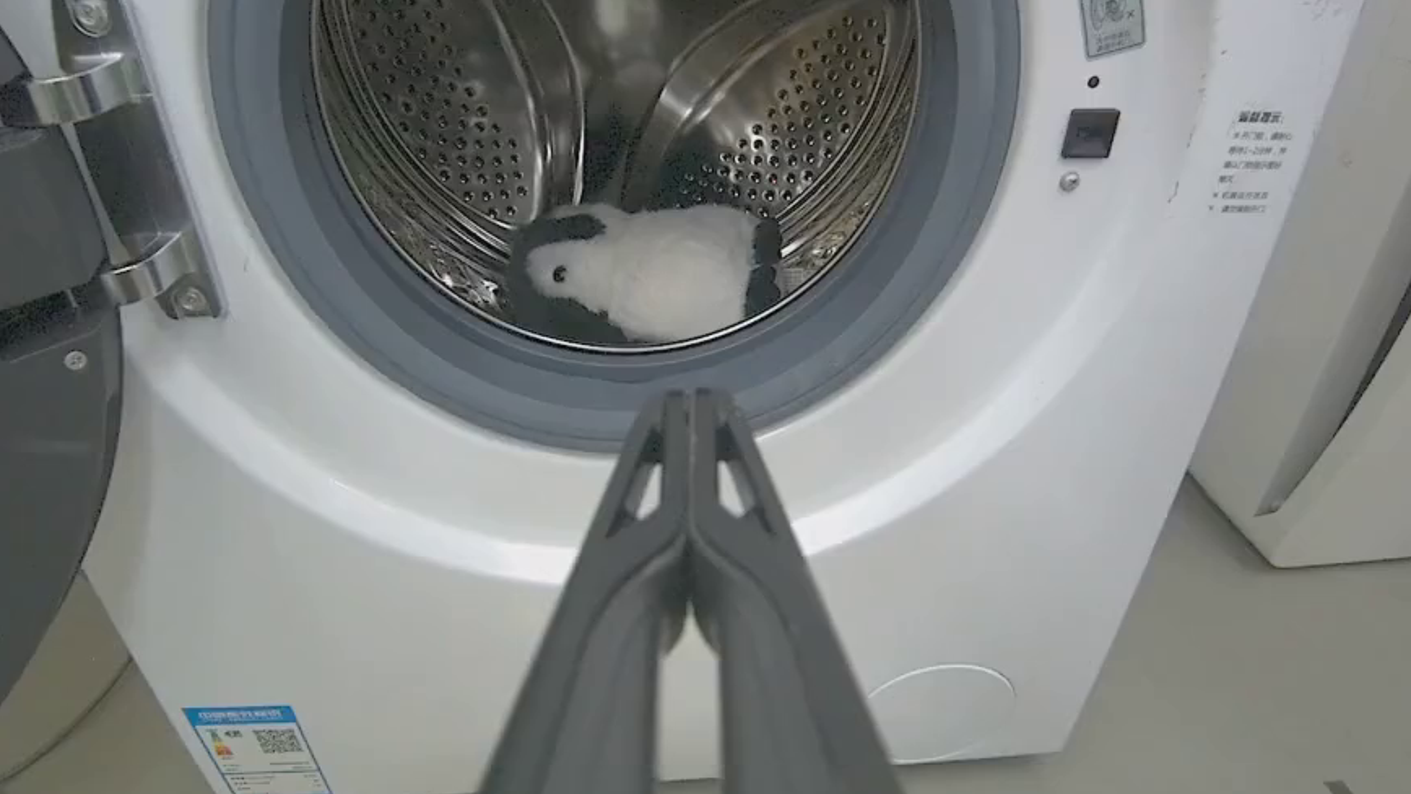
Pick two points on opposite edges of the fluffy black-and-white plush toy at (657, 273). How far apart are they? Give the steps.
True size ≈ 20.7 cm
Edge pixels: (508, 272), (776, 275)
Size in pixels = √((776 − 508)² + (275 − 272)²) = 268 px
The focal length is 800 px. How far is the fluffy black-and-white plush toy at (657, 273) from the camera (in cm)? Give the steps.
Depth = focal length × true size / size in pixels = 800 × 20.7 / 268 = 61.8 cm
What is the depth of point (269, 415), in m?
0.401
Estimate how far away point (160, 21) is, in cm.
30.5
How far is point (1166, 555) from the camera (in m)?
0.783
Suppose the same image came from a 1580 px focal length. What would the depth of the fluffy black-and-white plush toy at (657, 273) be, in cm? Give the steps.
Depth = focal length × true size / size in pixels = 1580 × 20.7 / 268 = 122.0 cm
